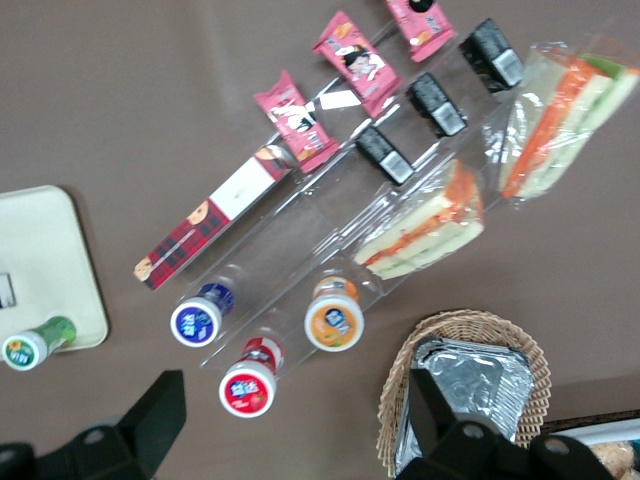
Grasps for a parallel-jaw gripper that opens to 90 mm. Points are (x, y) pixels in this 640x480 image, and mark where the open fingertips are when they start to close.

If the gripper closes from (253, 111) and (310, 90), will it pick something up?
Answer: Yes

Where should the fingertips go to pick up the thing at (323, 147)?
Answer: [[258, 115], [324, 116]]

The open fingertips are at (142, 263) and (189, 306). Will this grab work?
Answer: No

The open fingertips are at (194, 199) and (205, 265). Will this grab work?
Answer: Yes

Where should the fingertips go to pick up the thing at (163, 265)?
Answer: [[198, 201], [230, 236]]

